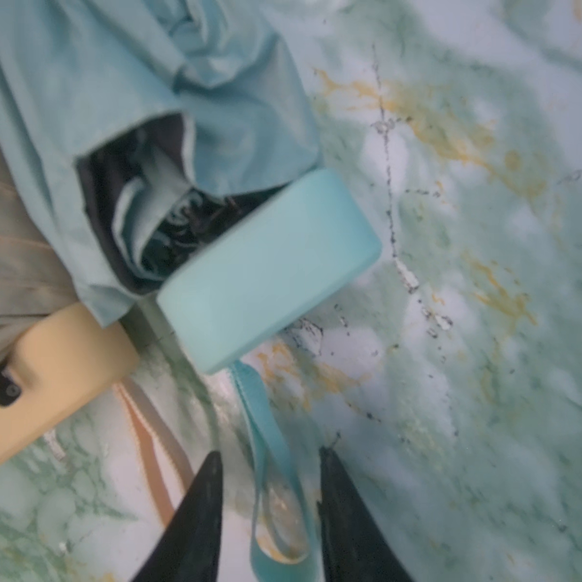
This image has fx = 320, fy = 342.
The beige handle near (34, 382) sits 8.2 cm from the camera.
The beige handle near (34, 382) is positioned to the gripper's left.
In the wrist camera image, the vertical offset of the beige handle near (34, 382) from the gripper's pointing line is 3.1 cm up.
